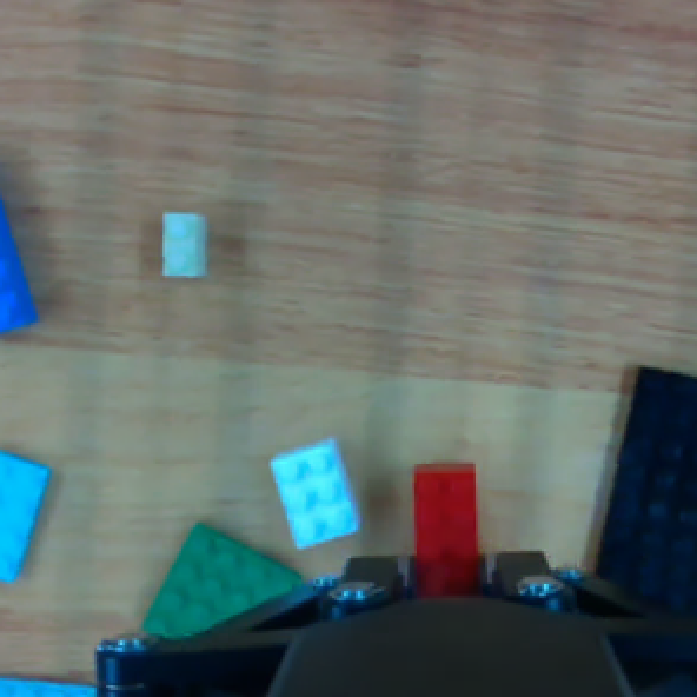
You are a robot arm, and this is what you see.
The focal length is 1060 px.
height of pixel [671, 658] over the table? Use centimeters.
15.4cm
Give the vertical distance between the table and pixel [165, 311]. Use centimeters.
0.0cm
